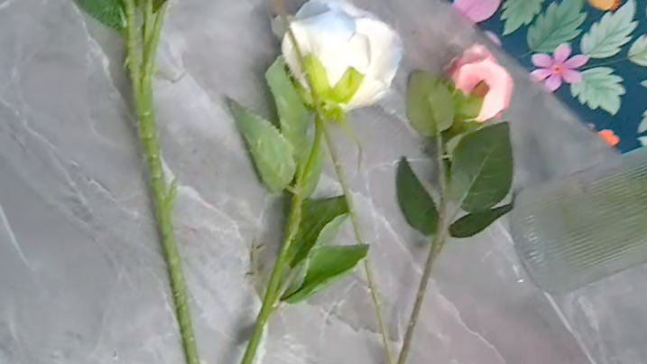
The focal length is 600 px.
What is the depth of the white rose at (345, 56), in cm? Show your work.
Real size: about 6.8 cm
Opposite edges: (288, 28), (392, 80)
Size in pixels = sqrt((392 - 288)^2 + (80 - 28)^2) = 116 px
Distance = focal length * real size / size in pixels = 600 * 6.8 / 116 = 35.2 cm
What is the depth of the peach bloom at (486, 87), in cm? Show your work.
Real size: about 5.3 cm
Opposite edges: (464, 51), (502, 112)
Size in pixels = sqrt((502 - 464)^2 + (112 - 51)^2) = 72 px
Distance = focal length * real size / size in pixels = 600 * 5.3 / 72 = 44.2 cm
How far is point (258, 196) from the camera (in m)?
0.332
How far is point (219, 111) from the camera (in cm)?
33.6
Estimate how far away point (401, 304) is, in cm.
37.6
